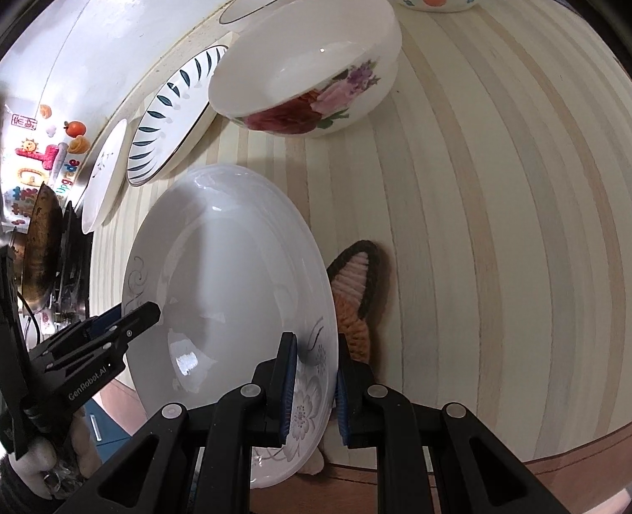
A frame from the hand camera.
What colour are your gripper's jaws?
Black
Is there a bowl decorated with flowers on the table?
Yes, a white bowl with flowers printed on its side is on the table.
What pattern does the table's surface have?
Stripes
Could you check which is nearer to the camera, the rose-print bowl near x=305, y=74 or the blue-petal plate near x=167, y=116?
The rose-print bowl.
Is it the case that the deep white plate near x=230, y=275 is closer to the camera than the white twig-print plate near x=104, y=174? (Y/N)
Y.
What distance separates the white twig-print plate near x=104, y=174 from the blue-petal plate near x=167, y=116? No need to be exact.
Roughly 24 centimeters.
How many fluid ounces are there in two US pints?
There are 32 US fluid ounces in two US pints.
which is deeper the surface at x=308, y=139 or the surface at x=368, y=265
The surface at x=308, y=139.
